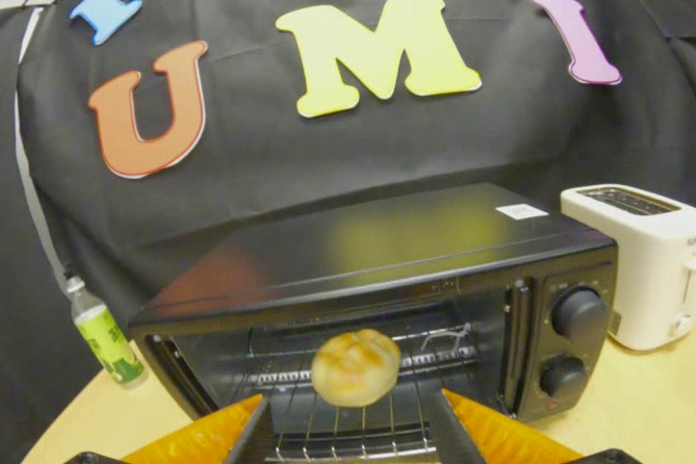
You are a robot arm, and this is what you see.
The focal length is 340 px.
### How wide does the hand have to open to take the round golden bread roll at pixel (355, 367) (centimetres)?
6 cm.

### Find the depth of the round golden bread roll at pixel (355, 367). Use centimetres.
23 cm.

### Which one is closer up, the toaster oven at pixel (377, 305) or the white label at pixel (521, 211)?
The toaster oven.

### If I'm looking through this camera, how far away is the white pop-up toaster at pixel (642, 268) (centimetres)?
23 cm.

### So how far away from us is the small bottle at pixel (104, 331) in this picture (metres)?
0.38 m.

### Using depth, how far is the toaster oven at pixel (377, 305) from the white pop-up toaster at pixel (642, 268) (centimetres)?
26 cm.

